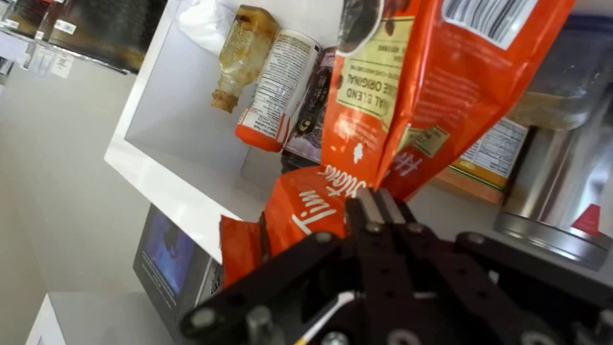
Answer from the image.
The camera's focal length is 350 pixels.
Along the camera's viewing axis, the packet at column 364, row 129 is 0.173 m out.
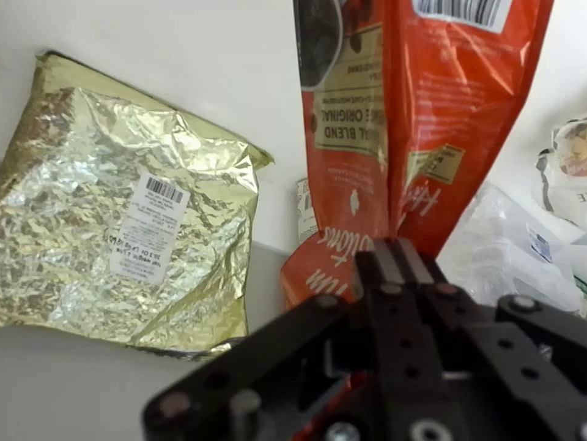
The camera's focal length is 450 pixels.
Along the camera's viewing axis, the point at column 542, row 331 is 0.111 m out.
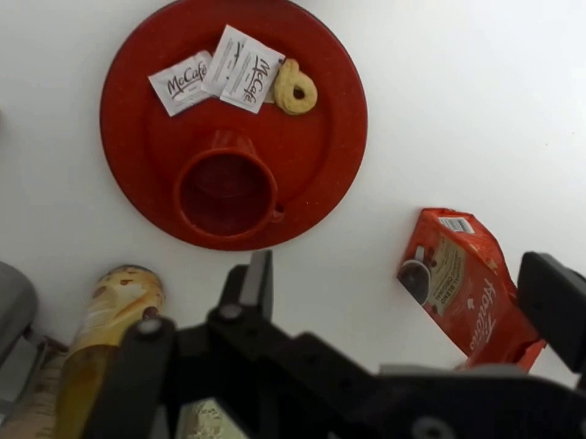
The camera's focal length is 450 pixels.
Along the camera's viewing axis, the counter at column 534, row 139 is 0.498 m out.
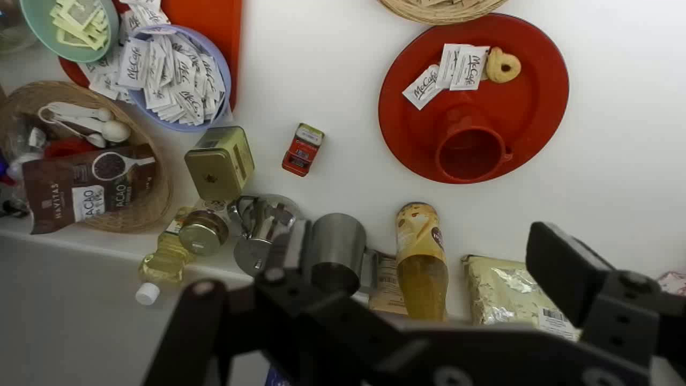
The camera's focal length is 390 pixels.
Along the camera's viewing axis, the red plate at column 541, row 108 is 0.553 m out.
